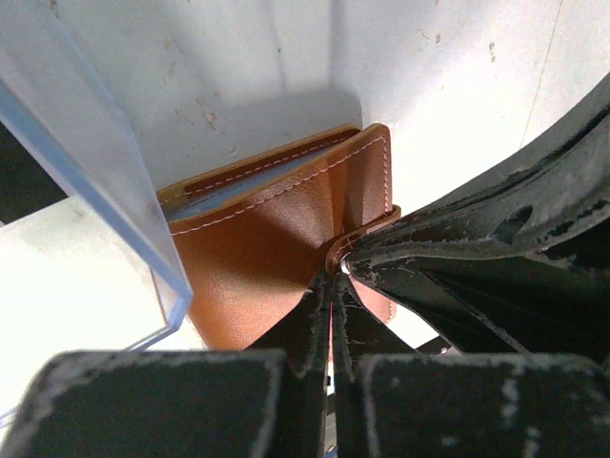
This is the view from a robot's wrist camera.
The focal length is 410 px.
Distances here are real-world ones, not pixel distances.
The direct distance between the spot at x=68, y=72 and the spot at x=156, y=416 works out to 7.8 cm.
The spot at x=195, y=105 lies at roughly 10.7 cm from the camera.
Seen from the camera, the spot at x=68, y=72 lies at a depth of 8.4 cm.
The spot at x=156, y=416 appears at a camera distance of 3.2 cm.
